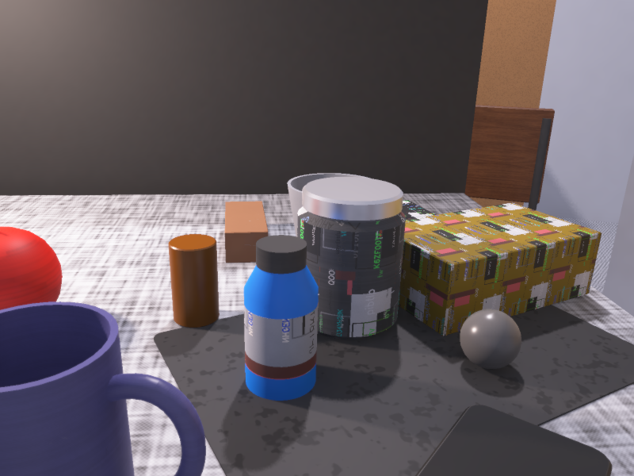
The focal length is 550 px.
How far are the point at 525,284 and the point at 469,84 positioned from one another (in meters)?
0.43

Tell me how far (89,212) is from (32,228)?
75mm

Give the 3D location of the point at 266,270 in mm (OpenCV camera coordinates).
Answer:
(-29, 19, 315)

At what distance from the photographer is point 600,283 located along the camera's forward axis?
8.474 ft

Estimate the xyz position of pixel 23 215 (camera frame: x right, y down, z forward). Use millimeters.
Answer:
(-354, -27, 661)

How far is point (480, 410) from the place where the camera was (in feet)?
1.04

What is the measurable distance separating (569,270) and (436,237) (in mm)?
121

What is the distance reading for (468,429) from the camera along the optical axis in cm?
30.1

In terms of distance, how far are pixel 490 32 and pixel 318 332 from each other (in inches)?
76.04

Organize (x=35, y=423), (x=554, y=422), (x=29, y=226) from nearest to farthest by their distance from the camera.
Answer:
1. (x=35, y=423)
2. (x=554, y=422)
3. (x=29, y=226)

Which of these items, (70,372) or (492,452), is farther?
(492,452)

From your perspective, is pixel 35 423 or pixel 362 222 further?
pixel 362 222

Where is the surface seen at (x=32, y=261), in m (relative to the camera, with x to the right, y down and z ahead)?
(-0.198, 0.016, 0.381)

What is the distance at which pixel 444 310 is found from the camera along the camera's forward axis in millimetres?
405

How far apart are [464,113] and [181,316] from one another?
0.56 m

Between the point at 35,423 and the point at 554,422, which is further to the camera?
the point at 554,422

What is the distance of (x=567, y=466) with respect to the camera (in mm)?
276

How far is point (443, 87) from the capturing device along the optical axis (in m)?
0.78

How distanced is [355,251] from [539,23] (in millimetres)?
2016

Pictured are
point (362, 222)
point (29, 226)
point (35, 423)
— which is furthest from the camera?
point (29, 226)

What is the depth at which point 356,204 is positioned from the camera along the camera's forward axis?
365mm

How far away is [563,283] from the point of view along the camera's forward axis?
46.5cm

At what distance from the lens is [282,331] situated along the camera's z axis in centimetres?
31.8
